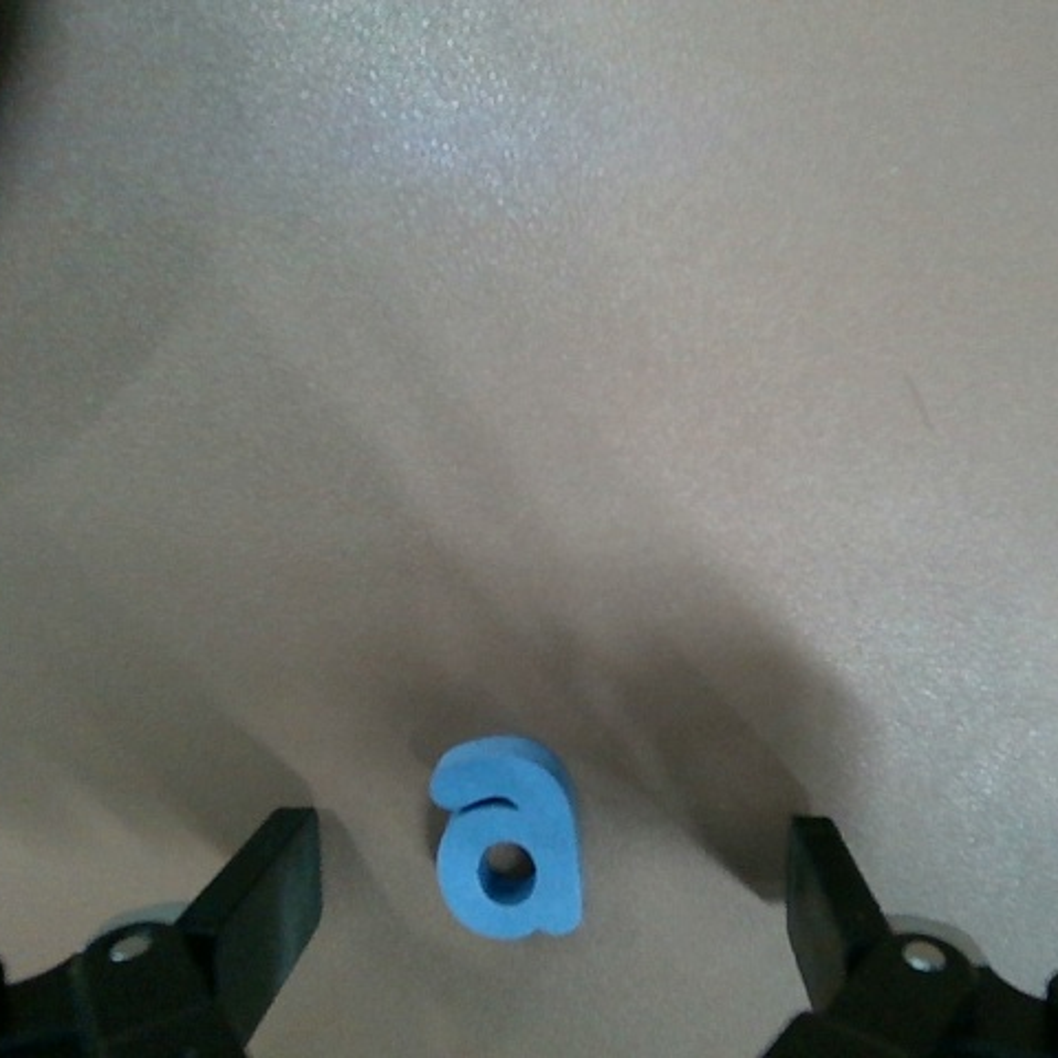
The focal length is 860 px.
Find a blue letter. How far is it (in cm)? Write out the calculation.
Location: (501, 787)
Opposite edges: (498, 736), (514, 936)
Size in pixels = √((514 − 498)² + (936 − 736)²) = 201 px
True size ≈ 3.4 cm
Distance from the camera = focal length × true size / size in pixels = 860 × 3.4 / 201 = 14.5 cm
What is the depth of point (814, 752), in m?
0.15
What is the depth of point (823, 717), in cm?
14.5
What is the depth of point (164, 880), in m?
0.15
